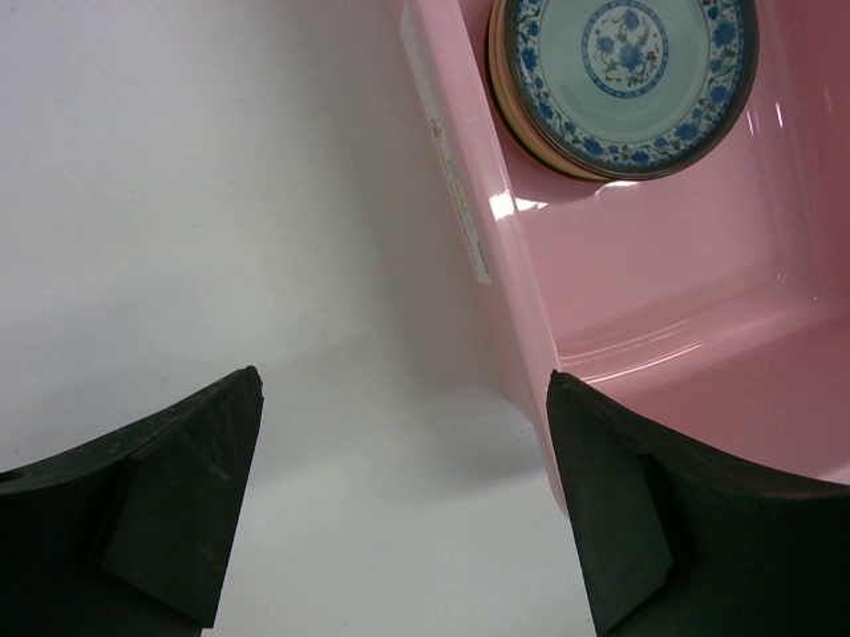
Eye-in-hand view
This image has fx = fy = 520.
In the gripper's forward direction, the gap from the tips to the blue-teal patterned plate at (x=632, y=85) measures 0.206 m.
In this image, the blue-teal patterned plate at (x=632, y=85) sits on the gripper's right.
